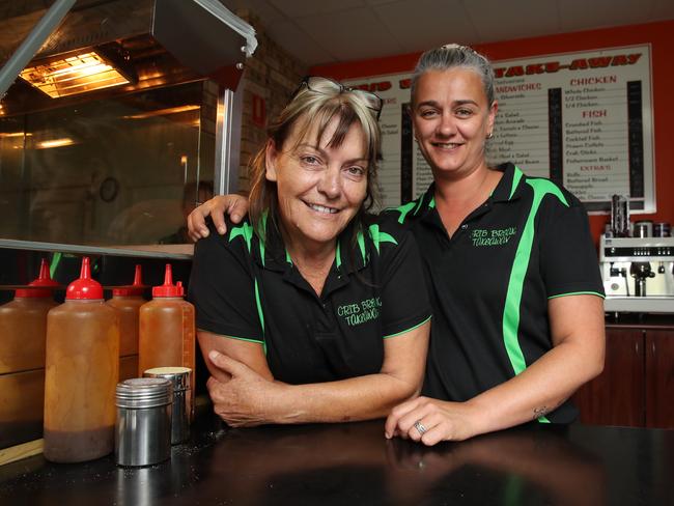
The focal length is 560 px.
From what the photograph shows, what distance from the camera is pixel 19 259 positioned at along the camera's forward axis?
91cm

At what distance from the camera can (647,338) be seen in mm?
2990

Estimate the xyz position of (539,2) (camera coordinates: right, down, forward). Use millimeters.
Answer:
(1220, -1507, 3381)

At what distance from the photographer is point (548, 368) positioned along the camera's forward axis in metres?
1.21

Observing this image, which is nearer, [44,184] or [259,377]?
[259,377]

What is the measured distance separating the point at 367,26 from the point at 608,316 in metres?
2.38

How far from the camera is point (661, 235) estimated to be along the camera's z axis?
315cm

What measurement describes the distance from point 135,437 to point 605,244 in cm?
300

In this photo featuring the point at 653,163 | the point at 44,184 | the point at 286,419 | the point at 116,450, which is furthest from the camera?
the point at 653,163

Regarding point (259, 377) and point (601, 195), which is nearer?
point (259, 377)

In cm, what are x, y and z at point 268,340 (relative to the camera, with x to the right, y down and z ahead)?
(-14, 18, 118)

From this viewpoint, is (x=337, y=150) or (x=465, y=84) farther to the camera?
(x=465, y=84)

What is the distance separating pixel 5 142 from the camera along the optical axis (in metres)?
2.08

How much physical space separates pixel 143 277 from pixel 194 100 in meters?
0.66

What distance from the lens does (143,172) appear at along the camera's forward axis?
7.22ft

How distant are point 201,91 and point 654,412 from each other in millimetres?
2772

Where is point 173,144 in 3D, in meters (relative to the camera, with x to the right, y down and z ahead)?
(-0.54, -0.36, 1.84)

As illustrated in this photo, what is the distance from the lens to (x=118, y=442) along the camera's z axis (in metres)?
0.82

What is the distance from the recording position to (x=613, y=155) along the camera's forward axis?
3635 millimetres

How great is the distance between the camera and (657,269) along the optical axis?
3.11 m

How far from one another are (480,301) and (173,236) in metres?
1.00

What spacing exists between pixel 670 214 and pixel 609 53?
44.1 inches

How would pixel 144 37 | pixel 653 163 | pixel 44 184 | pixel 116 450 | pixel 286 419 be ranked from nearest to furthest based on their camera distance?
pixel 116 450, pixel 286 419, pixel 144 37, pixel 44 184, pixel 653 163
